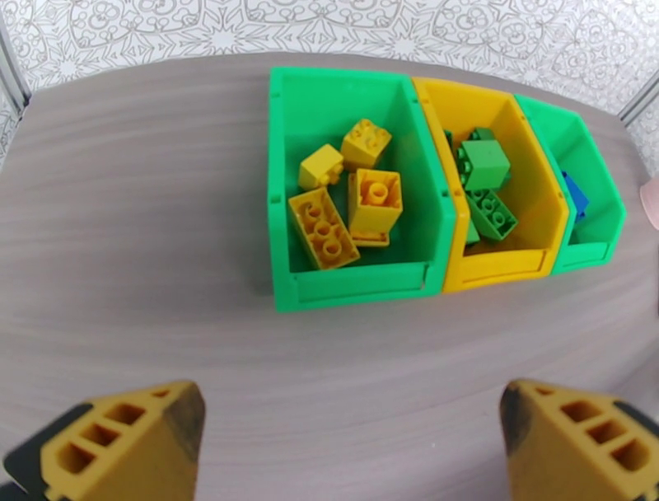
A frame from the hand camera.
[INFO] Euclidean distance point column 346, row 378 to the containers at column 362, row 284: 7.4 centimetres
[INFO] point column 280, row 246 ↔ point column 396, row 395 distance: 14.4 centimetres
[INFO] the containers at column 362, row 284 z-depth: 23.1 centimetres
